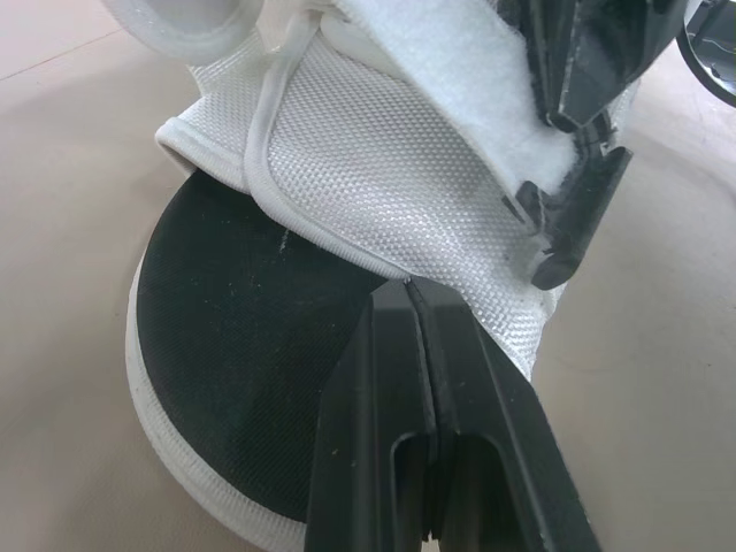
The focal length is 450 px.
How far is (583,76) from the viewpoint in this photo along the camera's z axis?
7.4cm

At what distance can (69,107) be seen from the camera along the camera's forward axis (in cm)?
16.8

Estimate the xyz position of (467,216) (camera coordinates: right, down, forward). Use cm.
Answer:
(2.0, -1.3, 9.5)

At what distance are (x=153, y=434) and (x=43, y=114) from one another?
13.9 cm

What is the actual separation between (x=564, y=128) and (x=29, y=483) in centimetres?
11.9

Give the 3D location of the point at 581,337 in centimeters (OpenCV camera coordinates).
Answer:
(5.7, 1.7, 12.2)

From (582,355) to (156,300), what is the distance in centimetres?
10.6

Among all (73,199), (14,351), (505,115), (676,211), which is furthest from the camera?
(676,211)

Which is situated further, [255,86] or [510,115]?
[255,86]

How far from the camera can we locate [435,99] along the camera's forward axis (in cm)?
7.7

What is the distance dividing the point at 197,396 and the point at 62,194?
90mm

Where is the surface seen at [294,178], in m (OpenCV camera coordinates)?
(-0.017, -0.022, 0.101)

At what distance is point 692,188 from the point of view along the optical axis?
0.205 meters

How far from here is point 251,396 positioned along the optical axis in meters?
0.088

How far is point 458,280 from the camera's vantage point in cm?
9.2

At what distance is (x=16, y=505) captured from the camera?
82 mm

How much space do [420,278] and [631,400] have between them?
67 mm

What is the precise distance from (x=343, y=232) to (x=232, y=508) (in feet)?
0.192

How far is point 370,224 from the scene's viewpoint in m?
0.097

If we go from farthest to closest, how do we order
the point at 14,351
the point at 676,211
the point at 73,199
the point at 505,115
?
the point at 676,211 > the point at 73,199 > the point at 14,351 > the point at 505,115

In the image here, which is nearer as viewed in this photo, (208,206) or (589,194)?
(589,194)

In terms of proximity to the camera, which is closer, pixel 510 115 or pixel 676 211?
pixel 510 115

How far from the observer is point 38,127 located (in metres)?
0.156
